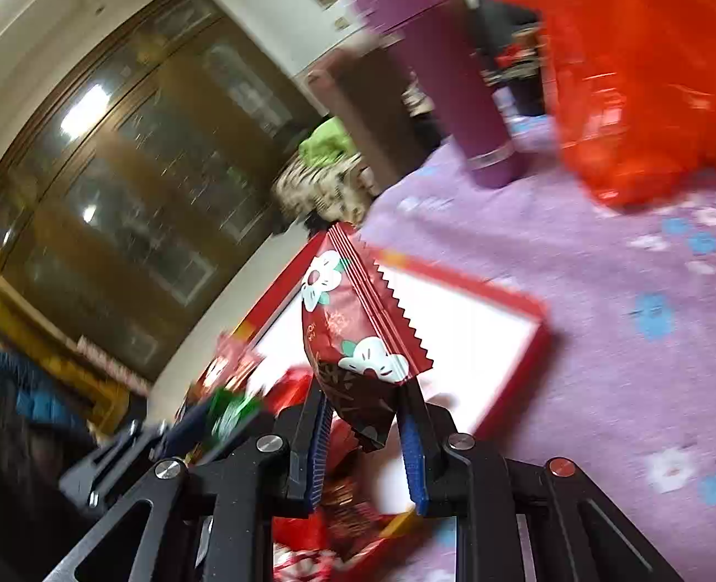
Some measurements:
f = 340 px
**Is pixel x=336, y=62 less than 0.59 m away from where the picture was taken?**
no

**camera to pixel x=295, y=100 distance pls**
around 2.93 m

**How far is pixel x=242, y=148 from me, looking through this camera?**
around 2.82 m

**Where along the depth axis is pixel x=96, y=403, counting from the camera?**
around 2.41 m

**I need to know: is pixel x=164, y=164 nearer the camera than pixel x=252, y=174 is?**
yes

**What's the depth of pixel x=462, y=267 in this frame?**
around 0.25 m

